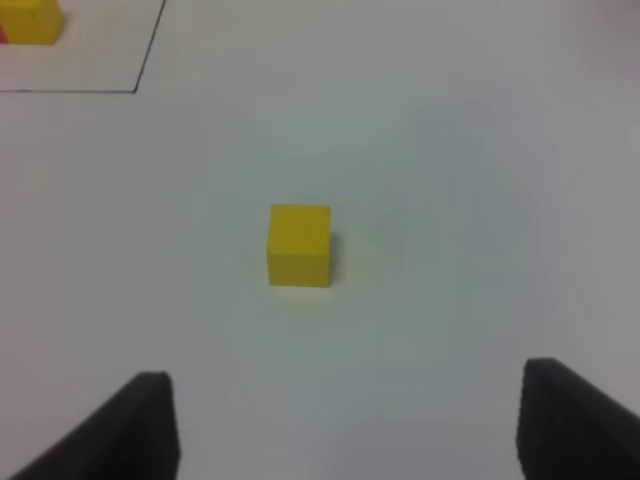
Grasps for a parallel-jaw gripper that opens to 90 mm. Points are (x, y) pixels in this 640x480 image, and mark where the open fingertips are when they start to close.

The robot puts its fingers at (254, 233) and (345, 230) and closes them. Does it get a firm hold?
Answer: Yes

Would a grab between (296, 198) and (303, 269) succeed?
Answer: No

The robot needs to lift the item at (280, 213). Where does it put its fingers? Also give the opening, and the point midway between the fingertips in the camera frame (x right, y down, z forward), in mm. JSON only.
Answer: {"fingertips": [[254, 252], [344, 255]], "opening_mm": 61, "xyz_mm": [-15, 9, 412]}

